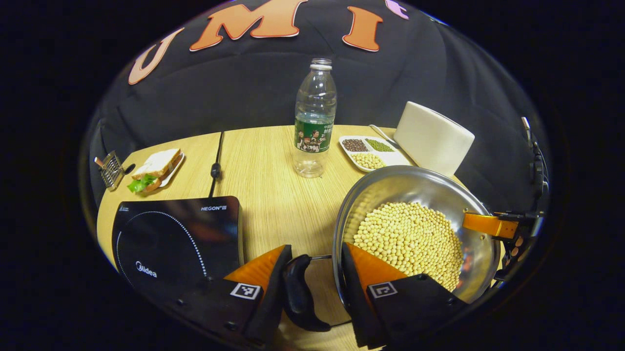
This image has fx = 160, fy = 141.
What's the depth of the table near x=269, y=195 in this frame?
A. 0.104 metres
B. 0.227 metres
B.
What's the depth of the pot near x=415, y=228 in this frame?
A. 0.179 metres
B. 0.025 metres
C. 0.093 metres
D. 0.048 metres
A.
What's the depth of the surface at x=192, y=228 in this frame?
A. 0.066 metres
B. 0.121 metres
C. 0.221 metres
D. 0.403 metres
B.
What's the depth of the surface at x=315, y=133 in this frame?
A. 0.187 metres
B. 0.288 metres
A.
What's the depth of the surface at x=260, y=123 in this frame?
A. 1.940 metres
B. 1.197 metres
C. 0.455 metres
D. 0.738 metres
C.
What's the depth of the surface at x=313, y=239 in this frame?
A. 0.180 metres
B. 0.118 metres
A.
